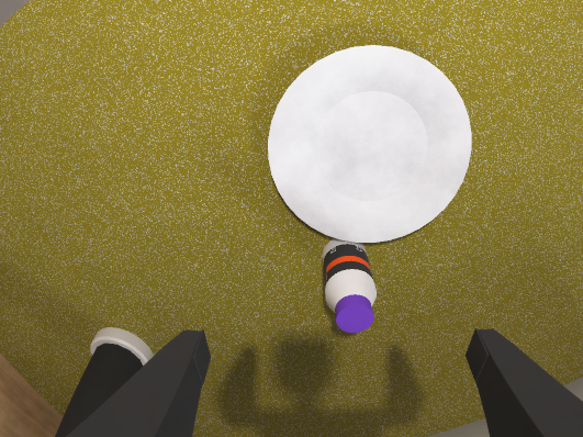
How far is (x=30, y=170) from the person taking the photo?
12.84 inches

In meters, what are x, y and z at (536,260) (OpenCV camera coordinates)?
(0.284, 0.048, 0.357)

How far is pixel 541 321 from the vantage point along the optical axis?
402mm

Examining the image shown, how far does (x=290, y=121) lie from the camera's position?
0.950ft

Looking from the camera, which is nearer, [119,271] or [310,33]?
[310,33]

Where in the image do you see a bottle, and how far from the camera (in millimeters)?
(349, 284), 287 millimeters

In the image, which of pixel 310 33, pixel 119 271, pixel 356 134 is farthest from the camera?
pixel 119 271

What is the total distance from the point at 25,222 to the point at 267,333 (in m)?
0.319

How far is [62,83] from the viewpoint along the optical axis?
28.6 centimetres

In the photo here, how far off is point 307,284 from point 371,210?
107mm

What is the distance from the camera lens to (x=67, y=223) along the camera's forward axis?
35.4 cm

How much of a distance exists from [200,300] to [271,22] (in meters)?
0.290

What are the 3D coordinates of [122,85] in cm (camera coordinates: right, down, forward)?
(-15.1, -11.8, 28.8)

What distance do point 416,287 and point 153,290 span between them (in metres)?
0.293

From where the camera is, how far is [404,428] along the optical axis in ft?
1.687

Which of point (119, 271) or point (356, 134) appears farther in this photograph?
point (119, 271)

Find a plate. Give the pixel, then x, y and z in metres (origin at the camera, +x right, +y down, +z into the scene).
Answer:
[369,144], at (0.066, -0.064, 0.304)

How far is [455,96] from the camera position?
270 mm

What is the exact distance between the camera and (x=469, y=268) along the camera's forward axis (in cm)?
36.4
